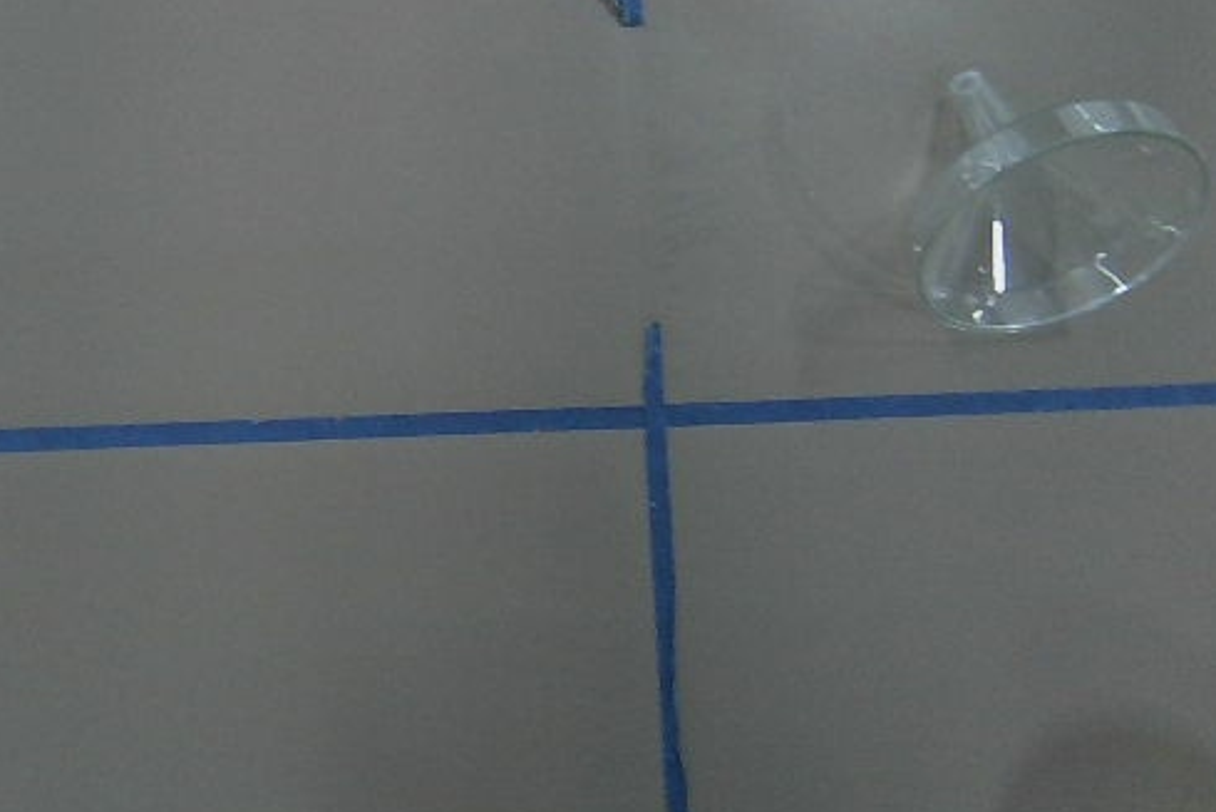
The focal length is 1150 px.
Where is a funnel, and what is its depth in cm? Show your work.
Position in the image: (1065, 204)
Edge pixels: (926, 192), (1182, 242)
Size in the image = √((1182 − 926)² + (242 − 192)²) = 261 px
True size ≈ 11.8 cm
Depth = focal length × true size / size in the image = 1150 × 11.8 / 261 = 52.0 cm
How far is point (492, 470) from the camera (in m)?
0.48
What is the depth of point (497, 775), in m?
0.46
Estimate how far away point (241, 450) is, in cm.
47.6
